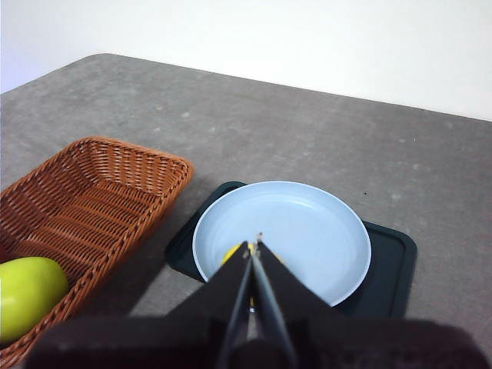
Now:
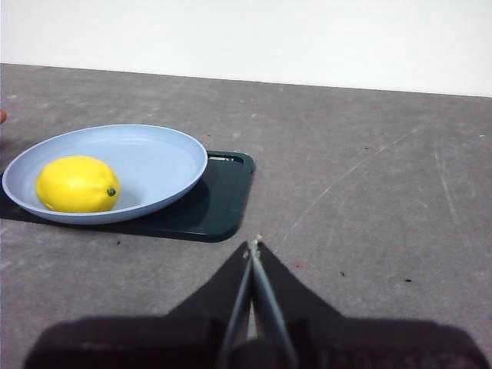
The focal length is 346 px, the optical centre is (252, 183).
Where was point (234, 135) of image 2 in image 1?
[394, 197]
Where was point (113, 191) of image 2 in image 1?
hidden
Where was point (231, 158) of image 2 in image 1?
[391, 238]
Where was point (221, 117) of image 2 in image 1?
[379, 165]
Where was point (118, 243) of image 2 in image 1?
hidden
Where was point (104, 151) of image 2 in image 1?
[268, 208]
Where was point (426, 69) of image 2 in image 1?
out of view
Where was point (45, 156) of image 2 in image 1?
[222, 214]
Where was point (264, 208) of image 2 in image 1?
hidden
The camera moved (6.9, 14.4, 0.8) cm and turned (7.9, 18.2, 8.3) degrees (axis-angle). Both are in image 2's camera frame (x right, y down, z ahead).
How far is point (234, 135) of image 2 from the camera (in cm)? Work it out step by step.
Same point in image 1: (394, 197)
Lens distortion: small
Without the rotation = (394, 197) rotated by (-7.9, -18.2, -8.3) degrees = (282, 231)
Disparity in y = 231 − 135 = 96 px
Pixels from centre = 231 − 183 = 48 px
Depth = (focal length × move down − pixels from centre × move ahead) ÷ disparity = (346 × 14.4 − 48 × 0.8) ÷ 96 = (4982.4 − 38.4) ÷ 96 = 4944 ÷ 96 = 51.5 cm
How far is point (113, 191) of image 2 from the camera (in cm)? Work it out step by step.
Same point in image 1: hidden, so can't triangulate
Depth by eye ≈ 30.6 cm
